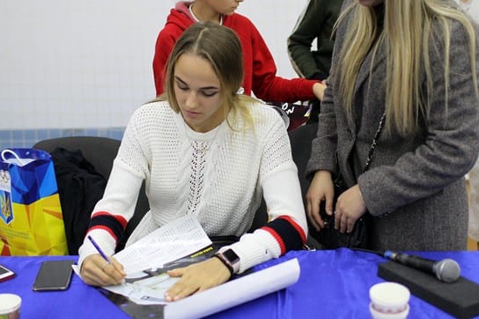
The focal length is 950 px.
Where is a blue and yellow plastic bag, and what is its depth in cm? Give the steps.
Location: (23, 202)
Endpoints: (5, 149), (40, 254)
Apparent span = sqrt((40 - 5)^2 + (254 - 149)^2) = 111 px
Actual span: about 35.8 cm
Depth = focal length * actual span / apparent span = 950 * 35.8 / 111 = 306.4 cm
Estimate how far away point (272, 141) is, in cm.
281.3
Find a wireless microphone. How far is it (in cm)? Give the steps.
Location: (428, 266)
Endpoints: (384, 254), (459, 274)
Apparent span = sqrt((459 - 384)^2 + (274 - 254)^2) = 78 px
Actual span: about 18.8 cm
Depth = focal length * actual span / apparent span = 950 * 18.8 / 78 = 229.0 cm
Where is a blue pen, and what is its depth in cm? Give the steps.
Location: (104, 256)
Endpoints: (87, 235), (125, 281)
Apparent span = sqrt((125 - 87)^2 + (281 - 235)^2) = 60 px
Actual span: about 15.2 cm
Depth = focal length * actual span / apparent span = 950 * 15.2 / 60 = 240.7 cm
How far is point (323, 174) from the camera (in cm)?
277.0
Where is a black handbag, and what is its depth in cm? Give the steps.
Location: (360, 225)
Endpoints: (334, 247), (385, 113)
Apparent span = sqrt((385 - 334)^2 + (247 - 113)^2) = 143 px
Actual span: about 40.8 cm
Depth = focal length * actual span / apparent span = 950 * 40.8 / 143 = 271.0 cm
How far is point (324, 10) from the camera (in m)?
3.712
